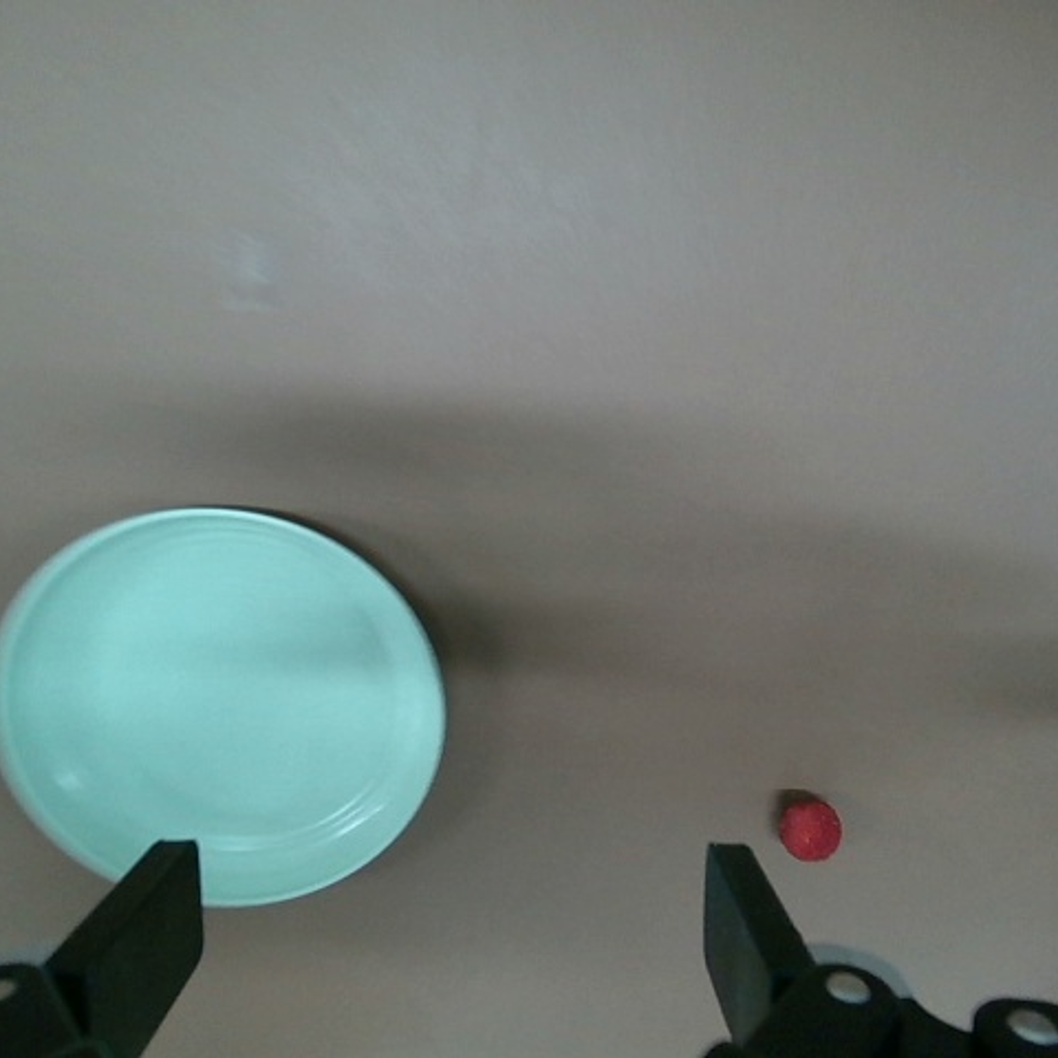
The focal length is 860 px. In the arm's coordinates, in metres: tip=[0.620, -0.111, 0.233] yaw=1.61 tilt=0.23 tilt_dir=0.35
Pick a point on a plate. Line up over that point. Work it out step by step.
Plate: pixel (210, 677)
Spot straight below the gripper: (448, 519)
Offset right in the image ≈ -0.114 m
Offset up in the image ≈ -0.071 m
Image right, in the arm's axes = (cos(yaw), sin(yaw)) = (cos(1.61), sin(1.61)) = (-0.039, 0.999)
Image up, in the arm's axes = (-sin(yaw), cos(yaw)) = (-0.999, -0.039)
Move = offset right × image right + offset up × image up = -0.114 × (-0.039, 0.999) + (-0.071) × (-0.999, -0.039) = (0.075, -0.111) m
Target = tip + move = (0.620, -0.111) + (0.075, -0.111) = (0.695, -0.222) m
Length of the move = √(0.075² + (-0.111)²) = 0.134 m
Lined up already (within 0.02 m)? 0.134 ≥ 0.02, so no
